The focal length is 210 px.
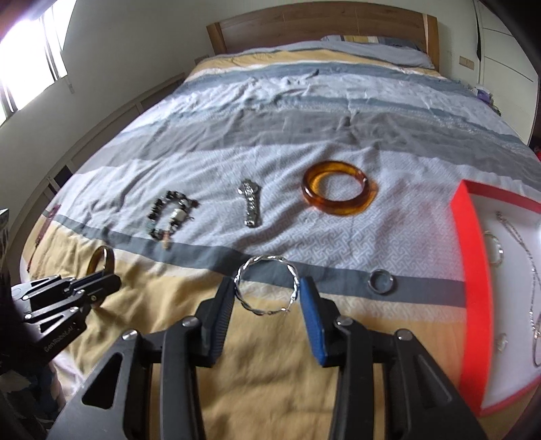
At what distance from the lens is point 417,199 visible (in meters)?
0.177

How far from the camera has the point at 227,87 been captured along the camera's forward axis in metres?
0.670

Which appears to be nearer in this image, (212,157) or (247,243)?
(247,243)

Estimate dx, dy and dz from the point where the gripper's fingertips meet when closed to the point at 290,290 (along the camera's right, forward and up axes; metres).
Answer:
(0.017, 0.026, -0.012)

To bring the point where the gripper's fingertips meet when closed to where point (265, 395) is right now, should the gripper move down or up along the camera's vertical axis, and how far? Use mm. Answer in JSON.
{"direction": "down", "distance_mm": 77}

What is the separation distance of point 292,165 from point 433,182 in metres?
0.180

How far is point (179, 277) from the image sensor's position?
0.174 m

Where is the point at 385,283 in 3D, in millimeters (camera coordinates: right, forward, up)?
(92, 139, -43)

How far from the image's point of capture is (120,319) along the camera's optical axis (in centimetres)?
15.7

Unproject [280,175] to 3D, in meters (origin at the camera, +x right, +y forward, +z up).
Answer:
(0.015, 0.241, 0.062)

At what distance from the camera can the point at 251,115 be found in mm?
381

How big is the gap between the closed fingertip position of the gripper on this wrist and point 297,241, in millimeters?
63

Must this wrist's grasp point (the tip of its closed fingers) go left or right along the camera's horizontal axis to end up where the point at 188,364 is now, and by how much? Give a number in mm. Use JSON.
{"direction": "left", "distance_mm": 27}

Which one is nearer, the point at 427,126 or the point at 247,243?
the point at 247,243

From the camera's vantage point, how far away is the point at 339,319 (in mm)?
78

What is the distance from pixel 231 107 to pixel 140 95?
1445 millimetres

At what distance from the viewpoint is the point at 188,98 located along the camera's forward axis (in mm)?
726

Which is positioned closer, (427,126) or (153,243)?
(153,243)

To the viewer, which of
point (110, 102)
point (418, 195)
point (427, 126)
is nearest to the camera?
point (418, 195)

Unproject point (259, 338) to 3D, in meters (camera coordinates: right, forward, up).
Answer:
(-0.005, 0.133, -0.079)

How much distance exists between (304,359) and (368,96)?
541 millimetres

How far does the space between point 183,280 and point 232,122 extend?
33.0 cm

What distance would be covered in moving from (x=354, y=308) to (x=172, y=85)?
7.210 ft

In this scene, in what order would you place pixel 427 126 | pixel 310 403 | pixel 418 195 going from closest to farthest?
pixel 310 403 → pixel 418 195 → pixel 427 126

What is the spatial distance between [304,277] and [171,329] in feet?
0.251

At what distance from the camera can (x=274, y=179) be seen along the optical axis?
0.238m

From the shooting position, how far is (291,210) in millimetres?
204
